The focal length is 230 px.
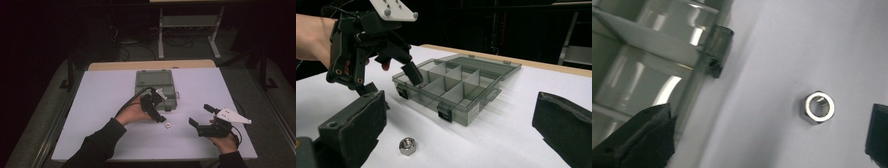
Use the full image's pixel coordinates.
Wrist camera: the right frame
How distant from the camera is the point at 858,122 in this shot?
161 millimetres

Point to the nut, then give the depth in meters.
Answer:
(819, 107), 0.160 meters

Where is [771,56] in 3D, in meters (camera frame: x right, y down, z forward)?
(0.024, -0.021, 0.171)

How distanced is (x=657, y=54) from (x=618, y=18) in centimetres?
4.0

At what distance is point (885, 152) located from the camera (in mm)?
80

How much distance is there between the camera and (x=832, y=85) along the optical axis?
0.550 ft

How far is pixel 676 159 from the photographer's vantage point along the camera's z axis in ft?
0.49

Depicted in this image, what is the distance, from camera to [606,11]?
0.14m

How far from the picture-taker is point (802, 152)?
0.15 m

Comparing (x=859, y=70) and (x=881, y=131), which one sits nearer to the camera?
(x=881, y=131)

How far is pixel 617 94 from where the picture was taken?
0.516 ft

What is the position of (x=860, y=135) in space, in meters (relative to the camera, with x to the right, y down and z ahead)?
(0.089, 0.038, 0.159)

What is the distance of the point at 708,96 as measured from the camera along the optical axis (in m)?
0.16

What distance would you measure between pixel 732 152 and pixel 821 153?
0.207 ft

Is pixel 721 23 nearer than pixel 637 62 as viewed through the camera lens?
Yes

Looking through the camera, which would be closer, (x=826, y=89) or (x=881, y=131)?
(x=881, y=131)

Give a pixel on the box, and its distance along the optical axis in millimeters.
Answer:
(609, 63), 158 millimeters

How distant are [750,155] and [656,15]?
0.404 feet

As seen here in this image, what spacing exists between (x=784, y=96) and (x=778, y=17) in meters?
0.06
